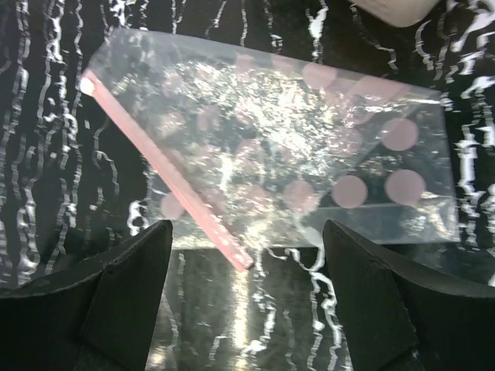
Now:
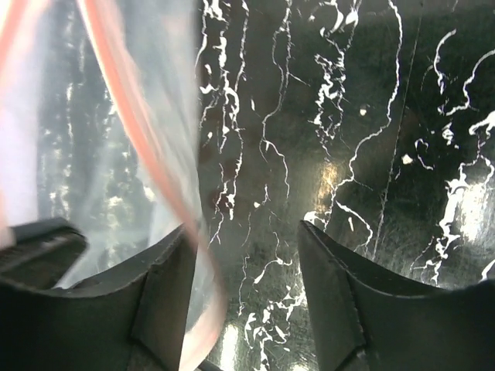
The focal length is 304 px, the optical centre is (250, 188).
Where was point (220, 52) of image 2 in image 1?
[61, 87]
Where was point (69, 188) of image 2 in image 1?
out of view
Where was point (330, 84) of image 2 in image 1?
[141, 100]
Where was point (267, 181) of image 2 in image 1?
[100, 184]
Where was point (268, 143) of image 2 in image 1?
[100, 152]
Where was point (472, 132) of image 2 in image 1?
[228, 118]
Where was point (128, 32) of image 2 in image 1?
out of view
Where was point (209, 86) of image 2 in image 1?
[53, 115]
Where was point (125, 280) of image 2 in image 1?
on the gripper
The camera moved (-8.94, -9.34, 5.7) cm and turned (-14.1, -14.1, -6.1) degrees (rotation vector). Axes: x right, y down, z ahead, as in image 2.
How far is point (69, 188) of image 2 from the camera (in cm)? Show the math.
Match in image 1: out of view, so can't triangulate
Estimated depth ≈ 49.3 cm
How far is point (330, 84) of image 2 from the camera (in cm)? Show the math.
Match in image 1: (141, 100)
Lens distortion: small
With the camera's turn undone = (141, 100) rotated by (14.1, 14.1, 6.1) degrees = (227, 10)
Shift in x = 227 − 330 = -103 px
Pixels from centre = 227 − 250 = -23 px
Depth = (focal length × move right − pixels from centre × move ahead) / shift = (304 × (-8.94) − (-23) × 5.7) / (-103) = (-2717.76 − (-131.1)) / (-103) = -2586.66 / (-103) = 25.1 cm
